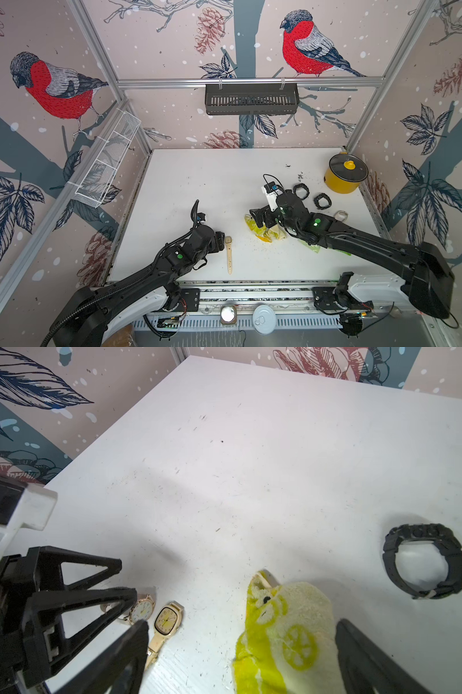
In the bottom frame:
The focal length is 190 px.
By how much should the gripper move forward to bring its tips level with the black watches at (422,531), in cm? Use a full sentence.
The approach-axis offset between the TCP and the black watches at (422,531) is 12.6 centimeters.

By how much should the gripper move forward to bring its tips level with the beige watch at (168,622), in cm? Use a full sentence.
The approach-axis offset between the TCP and the beige watch at (168,622) is 10.9 centimeters.

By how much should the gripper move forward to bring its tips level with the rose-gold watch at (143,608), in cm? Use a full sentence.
The approach-axis offset between the TCP and the rose-gold watch at (143,608) is 12.2 centimeters.

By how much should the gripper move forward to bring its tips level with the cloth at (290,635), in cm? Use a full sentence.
The approach-axis offset between the TCP and the cloth at (290,635) is 5.0 centimeters.

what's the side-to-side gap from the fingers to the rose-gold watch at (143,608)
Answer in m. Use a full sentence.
The off-center distance of the rose-gold watch at (143,608) from the gripper centerline is 0.135 meters left.

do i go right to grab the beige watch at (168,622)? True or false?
false

